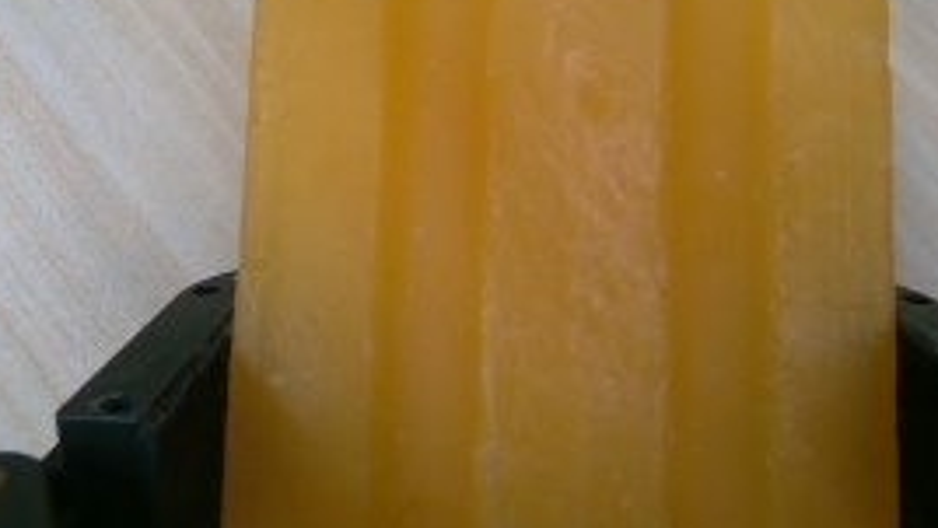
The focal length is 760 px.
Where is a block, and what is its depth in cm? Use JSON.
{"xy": [561, 295], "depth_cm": 7.2}
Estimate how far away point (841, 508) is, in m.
0.072
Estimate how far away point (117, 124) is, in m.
0.110
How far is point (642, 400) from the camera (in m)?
0.072
